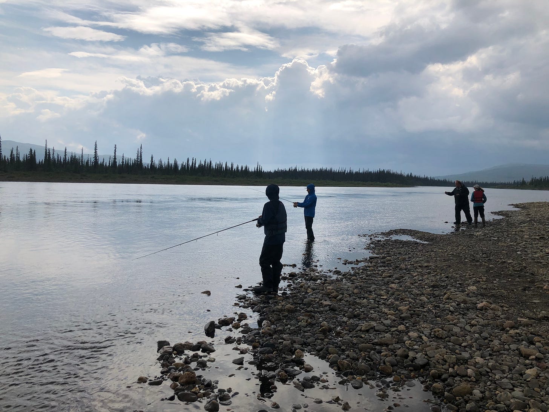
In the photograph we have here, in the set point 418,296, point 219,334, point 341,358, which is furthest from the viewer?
point 418,296

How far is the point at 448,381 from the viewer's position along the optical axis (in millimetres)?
5324

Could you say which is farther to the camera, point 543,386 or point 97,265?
point 97,265

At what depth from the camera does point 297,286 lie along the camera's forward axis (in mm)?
10312

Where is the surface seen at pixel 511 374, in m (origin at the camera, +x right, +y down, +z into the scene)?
(3.32, 2.36, 5.29)

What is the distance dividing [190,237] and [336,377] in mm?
13793

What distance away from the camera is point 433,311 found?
8047 millimetres

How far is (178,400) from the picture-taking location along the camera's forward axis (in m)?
4.95

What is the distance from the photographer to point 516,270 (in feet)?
39.2

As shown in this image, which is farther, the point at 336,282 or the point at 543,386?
the point at 336,282

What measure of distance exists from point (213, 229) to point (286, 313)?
1362cm

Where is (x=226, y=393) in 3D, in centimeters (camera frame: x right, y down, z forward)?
(-65, 254, 511)

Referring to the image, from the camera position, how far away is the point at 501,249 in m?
16.0

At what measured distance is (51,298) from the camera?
8992mm

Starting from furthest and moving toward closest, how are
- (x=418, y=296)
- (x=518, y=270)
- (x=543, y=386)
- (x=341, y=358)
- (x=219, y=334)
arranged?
(x=518, y=270) > (x=418, y=296) > (x=219, y=334) > (x=341, y=358) > (x=543, y=386)

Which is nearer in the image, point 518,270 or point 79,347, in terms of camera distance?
point 79,347

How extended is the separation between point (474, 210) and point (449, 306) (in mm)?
18050

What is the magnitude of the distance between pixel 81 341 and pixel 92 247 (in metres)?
9.47

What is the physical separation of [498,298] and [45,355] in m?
9.44

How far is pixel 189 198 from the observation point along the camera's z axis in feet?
170

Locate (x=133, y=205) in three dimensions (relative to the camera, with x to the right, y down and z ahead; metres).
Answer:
(-13.65, -0.09, 36.59)

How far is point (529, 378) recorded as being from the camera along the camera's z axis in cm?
512

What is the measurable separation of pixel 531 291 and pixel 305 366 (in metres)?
7.03
